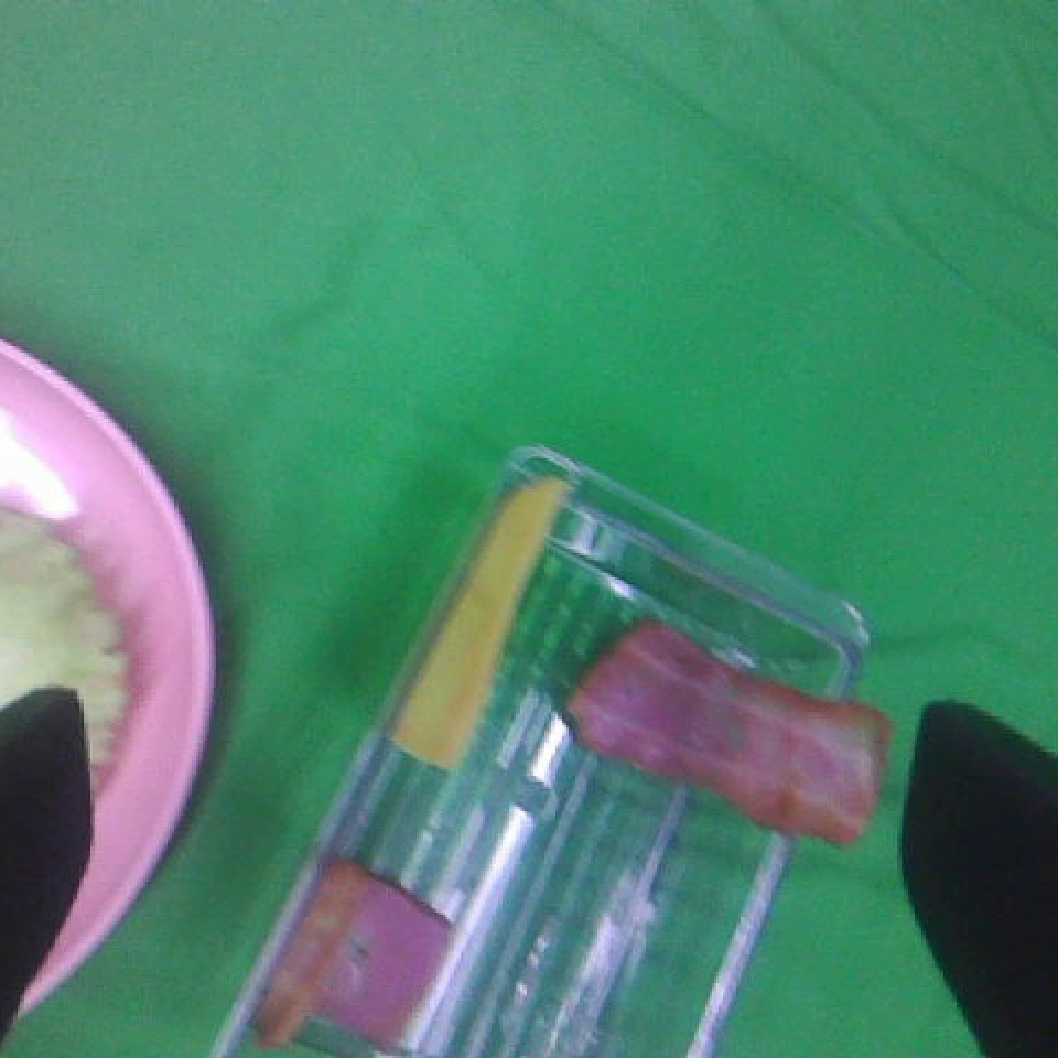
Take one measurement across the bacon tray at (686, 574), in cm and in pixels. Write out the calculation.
True span: about 13.2 cm
Edge pixels: (364, 745), (756, 938)
Span in the image = sqrt((756 - 364)^2 + (938 - 745)^2) = 437 px
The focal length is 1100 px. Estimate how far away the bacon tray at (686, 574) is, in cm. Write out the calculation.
Distance from the camera = focal length * true span / span in the image = 1100 * 13.2 / 437 = 33.2 cm
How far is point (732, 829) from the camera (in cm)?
38.5
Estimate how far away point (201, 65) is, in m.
0.357
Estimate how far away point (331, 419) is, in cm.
35.7
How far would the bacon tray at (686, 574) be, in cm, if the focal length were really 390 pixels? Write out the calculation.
Distance from the camera = focal length * true span / span in the image = 390 * 13.2 / 437 = 11.8 cm
